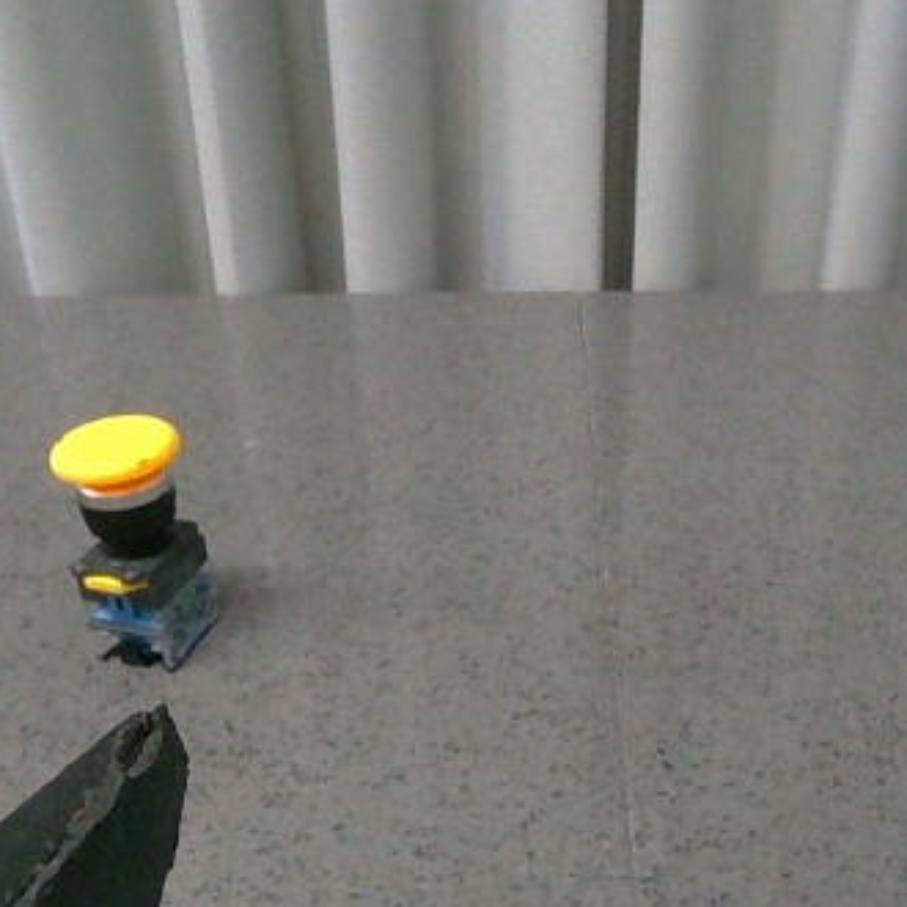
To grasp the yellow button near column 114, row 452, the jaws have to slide left.
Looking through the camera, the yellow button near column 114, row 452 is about 12.9 inches away.
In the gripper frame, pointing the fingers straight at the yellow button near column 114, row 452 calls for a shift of 5.0 inches left and 3.3 inches down.
